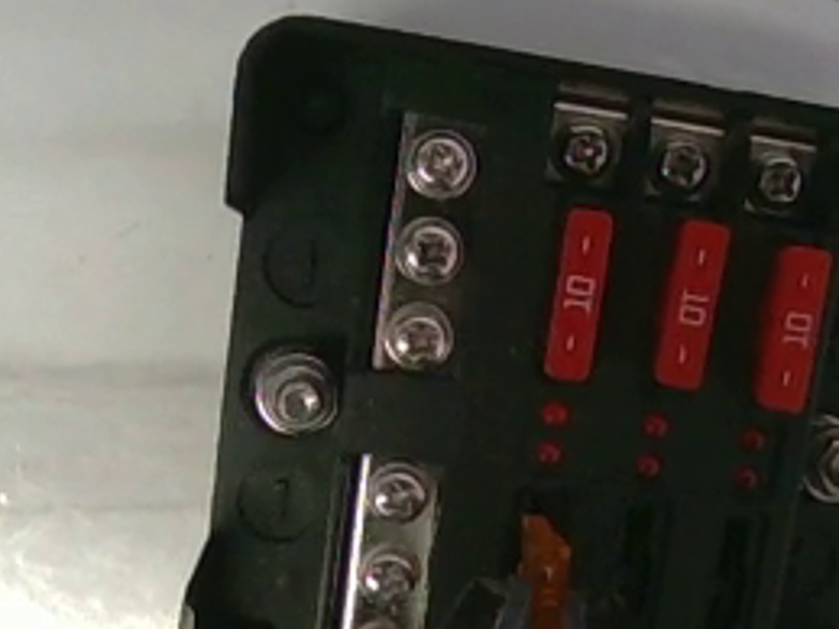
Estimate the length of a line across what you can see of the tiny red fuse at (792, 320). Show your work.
True span ≈ 2.0 cm
Edges: (777, 410), (805, 247)
Apparent span = √((805 − 777)² + (410 − 247)²) = 165 px
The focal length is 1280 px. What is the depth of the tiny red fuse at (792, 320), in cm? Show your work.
Depth = focal length × true span ÷ apparent span = 1280 × 2.0 ÷ 165 = 15.5 cm
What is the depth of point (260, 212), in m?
0.15
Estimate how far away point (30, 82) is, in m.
0.16
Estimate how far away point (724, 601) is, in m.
0.16
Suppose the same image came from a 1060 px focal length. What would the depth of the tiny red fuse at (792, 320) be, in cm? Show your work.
Depth = focal length × true span ÷ apparent span = 1060 × 2.0 ÷ 165 = 12.8 cm
